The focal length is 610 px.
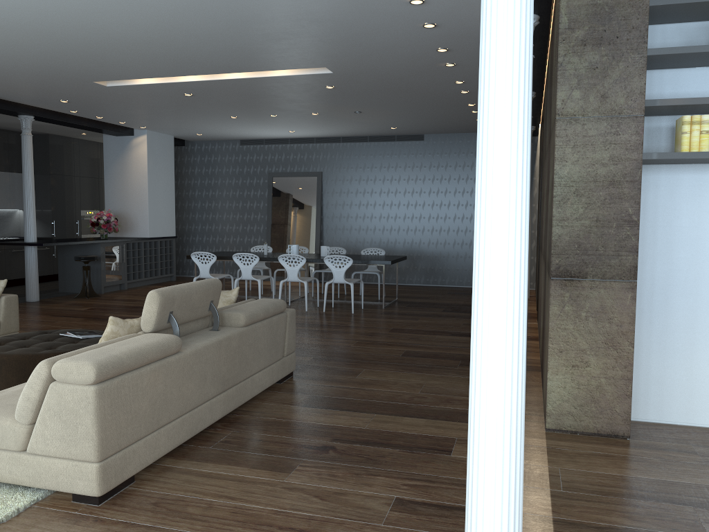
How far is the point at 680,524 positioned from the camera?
2.80 m

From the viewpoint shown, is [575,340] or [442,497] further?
[575,340]

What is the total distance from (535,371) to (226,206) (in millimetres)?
9306

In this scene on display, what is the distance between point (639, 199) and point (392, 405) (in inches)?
86.2

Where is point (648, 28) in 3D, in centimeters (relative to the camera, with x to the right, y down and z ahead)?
(175, -142, 366)

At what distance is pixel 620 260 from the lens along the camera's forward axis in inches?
149

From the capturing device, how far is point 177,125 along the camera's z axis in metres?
11.1

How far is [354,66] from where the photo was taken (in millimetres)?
6620

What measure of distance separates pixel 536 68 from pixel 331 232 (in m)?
7.05

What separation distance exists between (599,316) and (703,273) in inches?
32.4

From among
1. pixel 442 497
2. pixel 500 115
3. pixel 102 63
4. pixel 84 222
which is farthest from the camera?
pixel 84 222

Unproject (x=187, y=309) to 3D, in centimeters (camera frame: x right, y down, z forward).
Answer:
(-108, 28, 397)

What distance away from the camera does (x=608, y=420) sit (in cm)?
388

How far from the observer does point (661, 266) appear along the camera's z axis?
410 cm

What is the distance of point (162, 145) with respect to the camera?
12248 millimetres

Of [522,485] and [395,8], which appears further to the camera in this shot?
[395,8]

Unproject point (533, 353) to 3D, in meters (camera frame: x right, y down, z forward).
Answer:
(1.83, 0.89, 6.27)

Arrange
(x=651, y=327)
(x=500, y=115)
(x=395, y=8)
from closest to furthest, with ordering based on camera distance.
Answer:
(x=500, y=115)
(x=651, y=327)
(x=395, y=8)

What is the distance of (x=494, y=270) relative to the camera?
1.90 m

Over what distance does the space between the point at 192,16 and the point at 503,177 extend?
4.01 meters

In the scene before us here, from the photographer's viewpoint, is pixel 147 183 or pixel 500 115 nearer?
pixel 500 115

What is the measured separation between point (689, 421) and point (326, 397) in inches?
99.6

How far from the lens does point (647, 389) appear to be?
418cm
